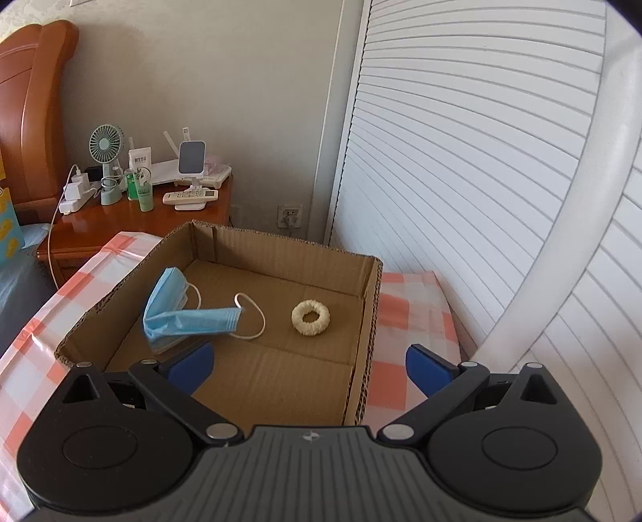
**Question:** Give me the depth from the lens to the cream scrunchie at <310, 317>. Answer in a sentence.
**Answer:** Seen from the camera, the cream scrunchie at <310, 317> lies at a depth of 343 mm.

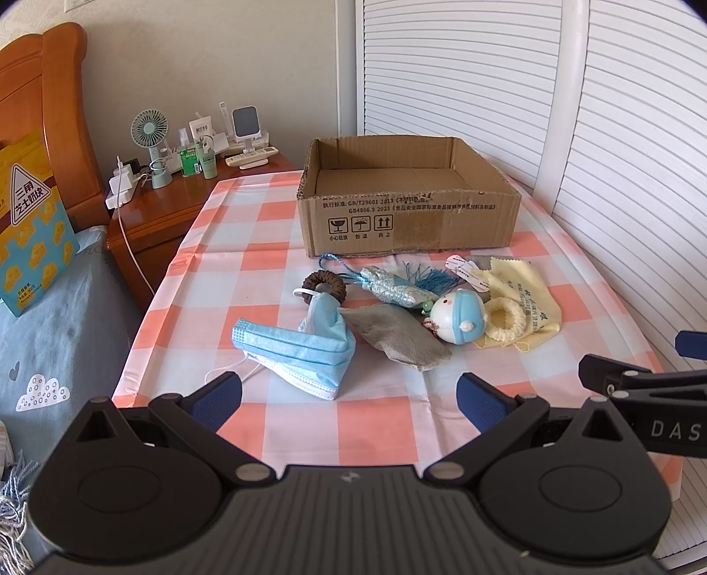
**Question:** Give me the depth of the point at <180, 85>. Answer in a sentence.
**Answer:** Seen from the camera, the point at <180, 85> lies at a depth of 742 mm.

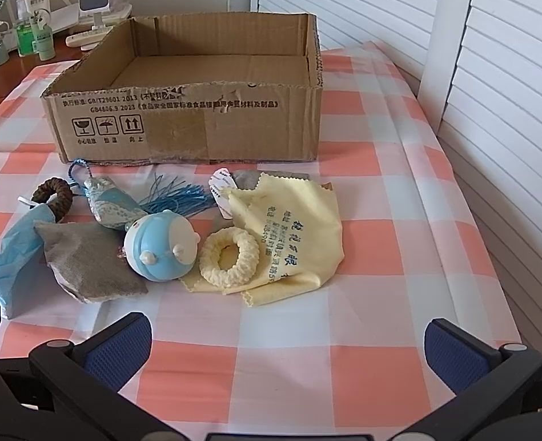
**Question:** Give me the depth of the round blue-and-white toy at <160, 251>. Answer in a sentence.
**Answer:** Seen from the camera, the round blue-and-white toy at <160, 251> lies at a depth of 262 mm.

